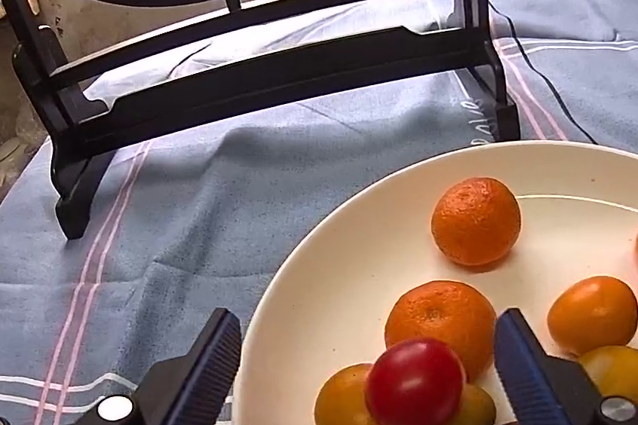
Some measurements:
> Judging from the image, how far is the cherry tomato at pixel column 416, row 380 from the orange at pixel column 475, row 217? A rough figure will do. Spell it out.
Ten centimetres
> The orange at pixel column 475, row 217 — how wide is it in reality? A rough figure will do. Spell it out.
Four centimetres
